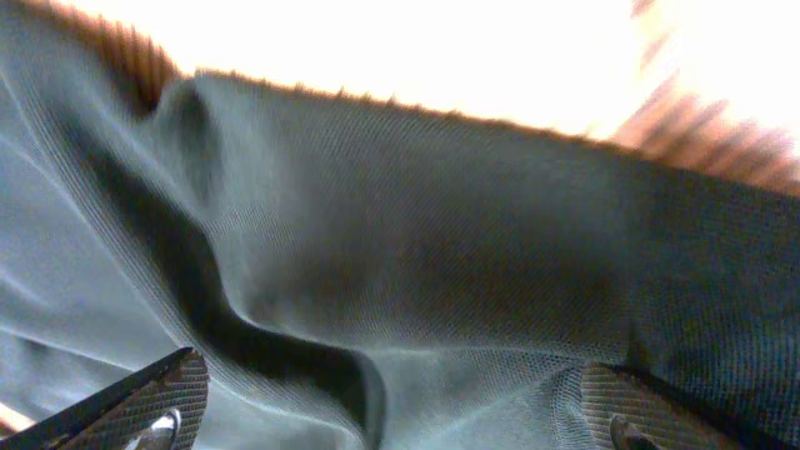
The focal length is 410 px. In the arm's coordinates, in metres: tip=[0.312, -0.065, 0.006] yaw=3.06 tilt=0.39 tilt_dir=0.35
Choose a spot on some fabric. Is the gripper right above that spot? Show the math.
Fabric: at (398, 260)
Going straight down, the gripper lands at: (414, 328)
Offset right in the picture ~ -0.006 m
Offset up in the picture ~ 0.018 m
Picture right, in the arm's axes = (cos(yaw), sin(yaw)) = (cos(3.06), sin(3.06)) = (-0.997, 0.082)
Picture up, in the arm's axes = (-sin(yaw), cos(yaw)) = (-0.082, -0.997)
Move = offset right * picture right + offset up * picture up = -0.006 * (-0.997, 0.082) + 0.018 * (-0.082, -0.997) = (0.005, -0.018) m
Target = tip + move = (0.312, -0.065) + (0.005, -0.018) = (0.317, -0.083) m
Length of the move = sqrt(0.005**2 + (-0.018)**2) = 0.019 m
Lined up (within 0.02 m)? 0.019 < 0.02, so yes
